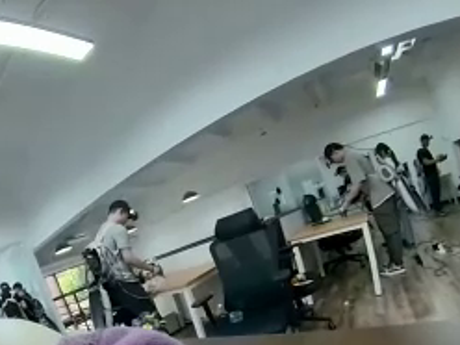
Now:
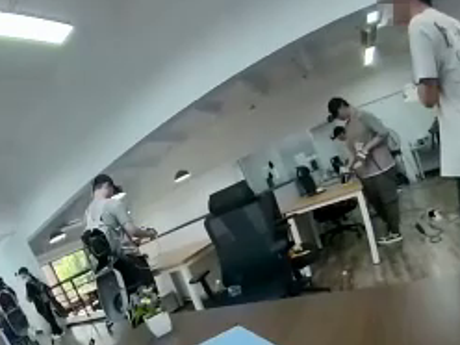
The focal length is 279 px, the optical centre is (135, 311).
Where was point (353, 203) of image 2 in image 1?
[357, 234]
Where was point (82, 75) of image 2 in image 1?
[98, 92]
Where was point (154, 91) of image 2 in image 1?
[168, 114]
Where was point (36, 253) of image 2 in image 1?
[41, 263]
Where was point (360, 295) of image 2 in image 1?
[359, 335]
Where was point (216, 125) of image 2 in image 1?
[226, 148]
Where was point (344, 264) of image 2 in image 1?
[346, 294]
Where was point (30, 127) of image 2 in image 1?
[44, 139]
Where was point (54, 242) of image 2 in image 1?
[60, 254]
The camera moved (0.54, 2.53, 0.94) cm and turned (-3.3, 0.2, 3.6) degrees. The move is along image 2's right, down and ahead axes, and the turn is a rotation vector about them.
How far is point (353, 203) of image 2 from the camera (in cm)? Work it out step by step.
Match in image 1: (357, 234)
Lens distortion: too large to triangulate
Depth ~ 293.1 cm
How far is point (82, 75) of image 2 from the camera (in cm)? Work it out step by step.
Match in image 1: (98, 92)
Lens distortion: too large to triangulate
Depth ~ 291.5 cm
